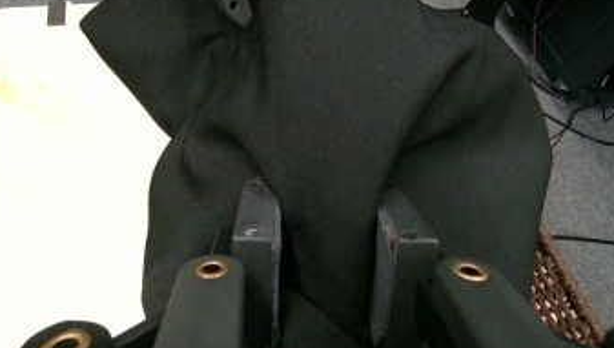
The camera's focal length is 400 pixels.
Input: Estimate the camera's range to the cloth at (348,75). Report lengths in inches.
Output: Approximately 3.6 in.
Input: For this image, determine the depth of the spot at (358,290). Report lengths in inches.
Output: Approximately 3.5 in.
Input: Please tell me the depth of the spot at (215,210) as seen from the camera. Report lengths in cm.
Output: Approximately 12.1 cm.
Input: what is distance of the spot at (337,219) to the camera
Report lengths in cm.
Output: Approximately 8.9 cm.
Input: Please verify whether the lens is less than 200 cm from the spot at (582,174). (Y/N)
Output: Y.
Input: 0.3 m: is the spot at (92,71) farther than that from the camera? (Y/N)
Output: Y.
